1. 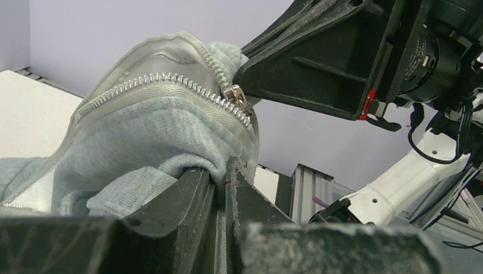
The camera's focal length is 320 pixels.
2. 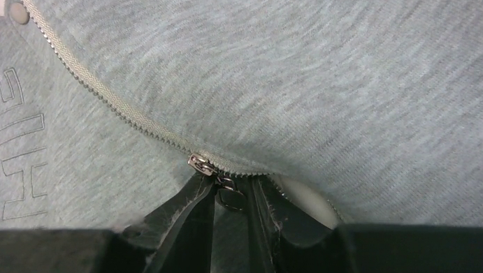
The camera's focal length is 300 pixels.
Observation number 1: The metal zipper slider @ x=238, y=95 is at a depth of 15.4 centimetres.
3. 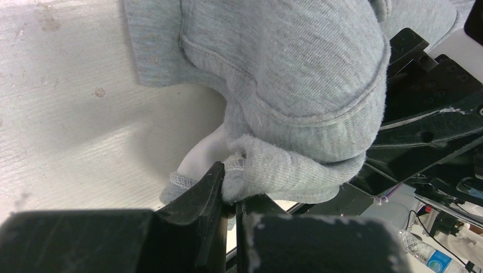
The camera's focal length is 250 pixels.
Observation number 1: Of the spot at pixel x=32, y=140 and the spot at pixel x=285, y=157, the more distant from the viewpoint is the spot at pixel x=285, y=157.
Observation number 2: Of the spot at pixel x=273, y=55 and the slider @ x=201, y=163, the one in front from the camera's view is the spot at pixel x=273, y=55.
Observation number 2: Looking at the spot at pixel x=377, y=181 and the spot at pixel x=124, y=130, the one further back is the spot at pixel x=124, y=130.
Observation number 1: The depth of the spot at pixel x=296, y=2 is 20.3 centimetres.
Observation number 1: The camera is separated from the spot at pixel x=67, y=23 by 74.5 centimetres.
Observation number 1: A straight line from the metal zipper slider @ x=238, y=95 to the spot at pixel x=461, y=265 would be 76.1 centimetres long.
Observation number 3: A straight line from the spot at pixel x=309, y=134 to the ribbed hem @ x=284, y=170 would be 2.5 centimetres long.
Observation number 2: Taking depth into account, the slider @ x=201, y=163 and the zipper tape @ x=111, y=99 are 4.5 centimetres apart.
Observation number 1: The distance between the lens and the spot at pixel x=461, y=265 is 68.9 centimetres.
